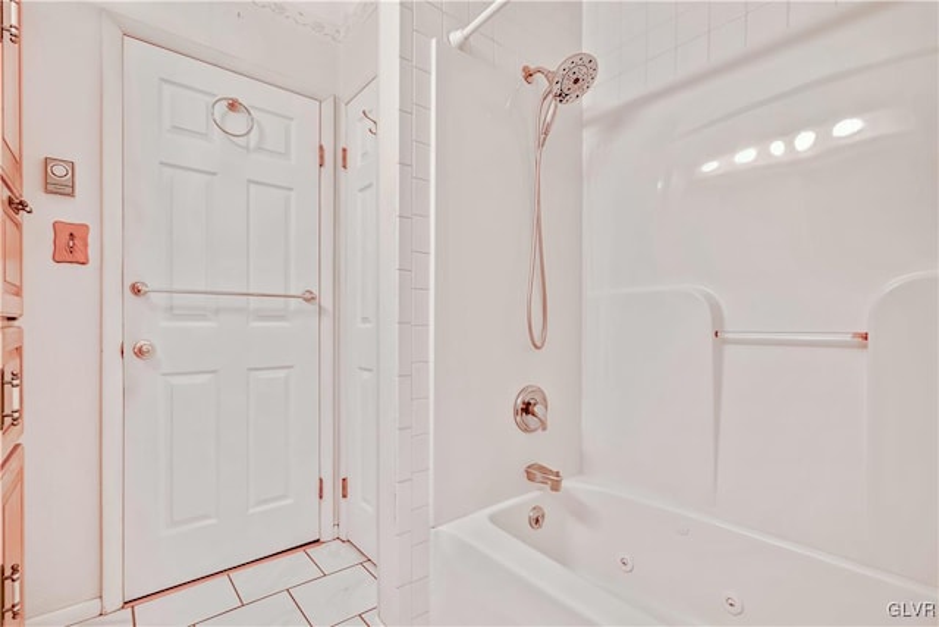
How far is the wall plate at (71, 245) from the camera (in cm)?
147.9
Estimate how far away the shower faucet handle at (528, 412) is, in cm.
140.9
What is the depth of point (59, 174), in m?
1.455
